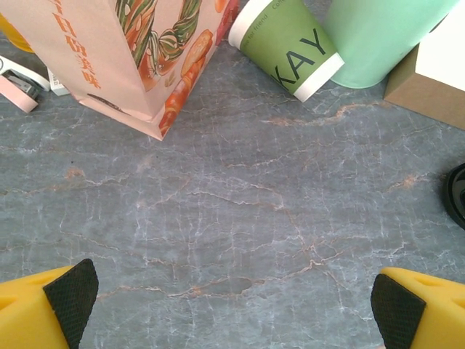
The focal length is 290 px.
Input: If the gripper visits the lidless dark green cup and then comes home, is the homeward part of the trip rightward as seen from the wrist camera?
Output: No
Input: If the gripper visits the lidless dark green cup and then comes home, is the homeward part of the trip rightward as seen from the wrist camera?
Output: No
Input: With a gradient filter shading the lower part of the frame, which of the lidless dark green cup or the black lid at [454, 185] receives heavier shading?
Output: The black lid
